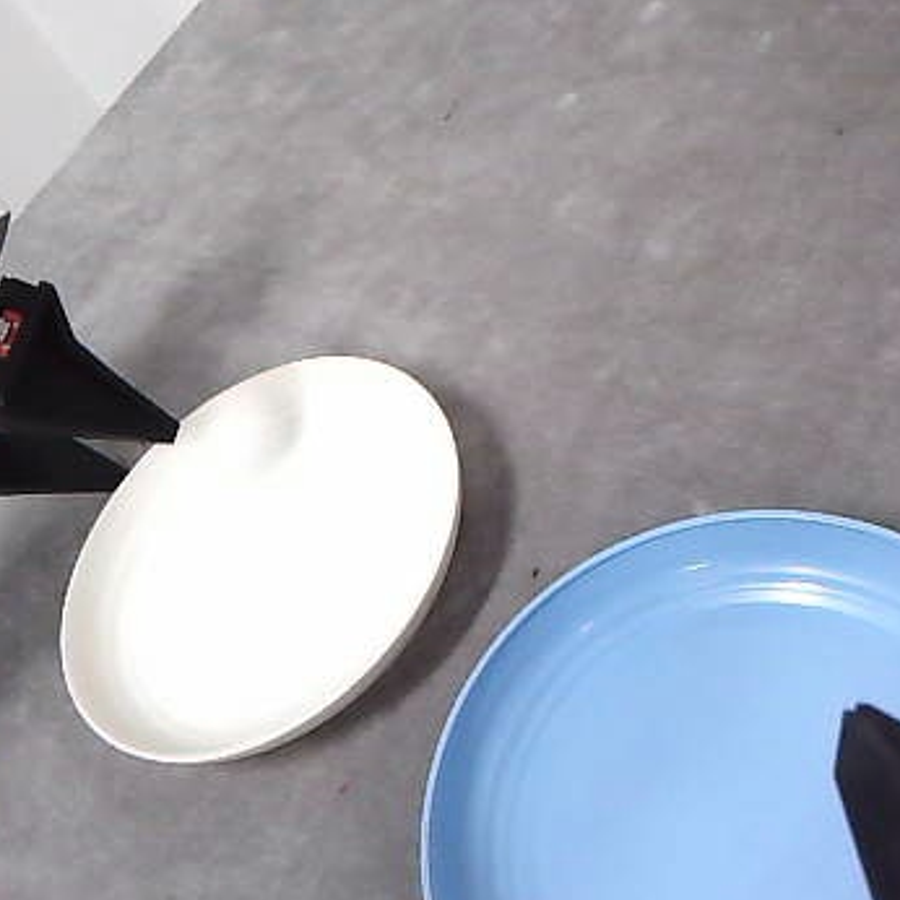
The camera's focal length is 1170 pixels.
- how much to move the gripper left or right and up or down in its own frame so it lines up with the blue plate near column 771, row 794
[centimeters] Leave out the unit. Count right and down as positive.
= (11.1, 15.1)
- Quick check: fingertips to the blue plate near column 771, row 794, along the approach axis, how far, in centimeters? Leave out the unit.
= 19.3
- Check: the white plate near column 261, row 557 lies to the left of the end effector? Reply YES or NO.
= YES
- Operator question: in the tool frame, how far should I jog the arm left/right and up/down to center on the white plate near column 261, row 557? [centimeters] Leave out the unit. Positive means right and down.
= (-6.4, 15.4)
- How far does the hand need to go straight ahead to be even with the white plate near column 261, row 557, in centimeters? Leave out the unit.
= 36.5
